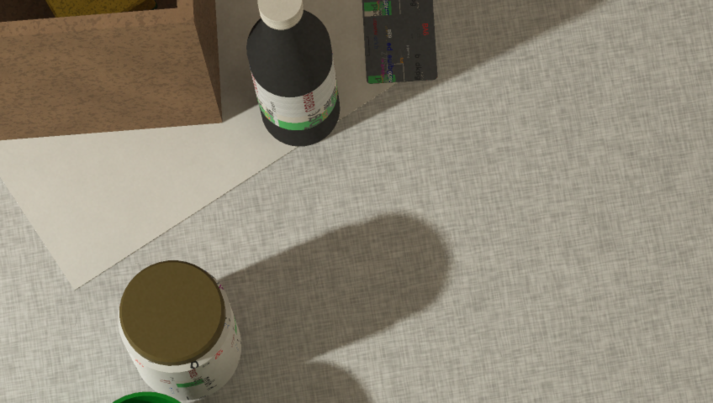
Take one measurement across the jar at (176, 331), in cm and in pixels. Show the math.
True size ≈ 7.8 cm
Edges: (130, 355), (229, 305)
Size in pixels = √((229 − 130)² + (355 − 305)²) = 111 px
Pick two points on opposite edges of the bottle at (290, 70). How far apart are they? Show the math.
True size ≈ 5.9 cm
Edges: (252, 77), (334, 64)
Size in pixels = √((334 − 252)² + (77 − 64)²) = 83 px
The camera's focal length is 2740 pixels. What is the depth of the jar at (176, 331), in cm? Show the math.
Distance = focal length × true size ÷ size in pixels = 2740 × 7.8 ÷ 111 = 192.5 cm
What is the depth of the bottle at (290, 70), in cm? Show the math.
Distance = focal length × true size ÷ size in pixels = 2740 × 5.9 ÷ 83 = 194.8 cm
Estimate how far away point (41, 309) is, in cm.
203.6
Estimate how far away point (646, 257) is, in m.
2.03
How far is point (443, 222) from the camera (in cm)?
204.3
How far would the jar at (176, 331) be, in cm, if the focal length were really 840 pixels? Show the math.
Distance = focal length × true size ÷ size in pixels = 840 × 7.8 ÷ 111 = 59.0 cm
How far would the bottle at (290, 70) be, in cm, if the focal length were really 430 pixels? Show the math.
Distance = focal length × true size ÷ size in pixels = 430 × 5.9 ÷ 83 = 30.6 cm
